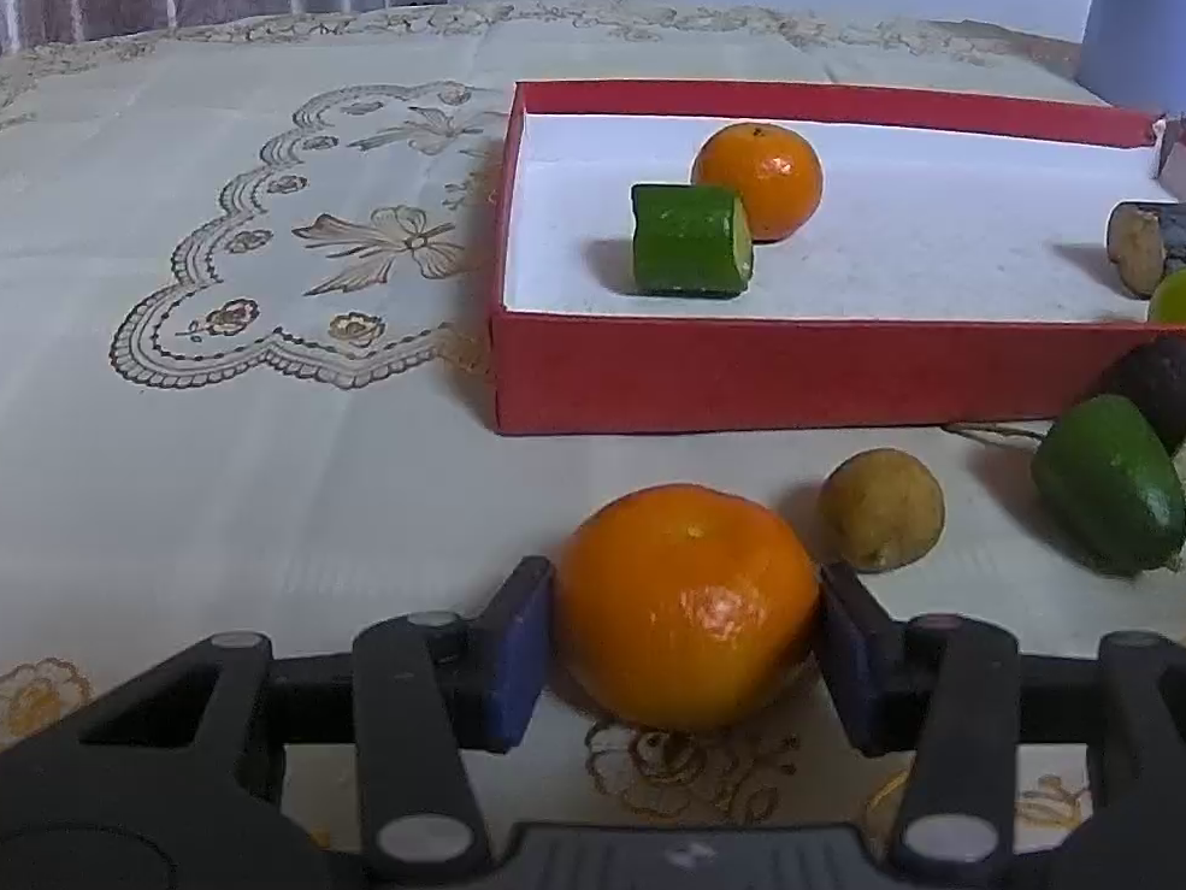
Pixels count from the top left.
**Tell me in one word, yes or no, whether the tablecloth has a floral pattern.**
Yes

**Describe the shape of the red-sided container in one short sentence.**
It is a shallow rectangle.

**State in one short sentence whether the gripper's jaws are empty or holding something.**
The jaws are holding an orange fruit.

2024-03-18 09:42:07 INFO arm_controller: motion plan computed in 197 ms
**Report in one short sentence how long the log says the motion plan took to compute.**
The motion plan took 197 ms to compute.

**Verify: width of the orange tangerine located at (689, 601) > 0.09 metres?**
No.

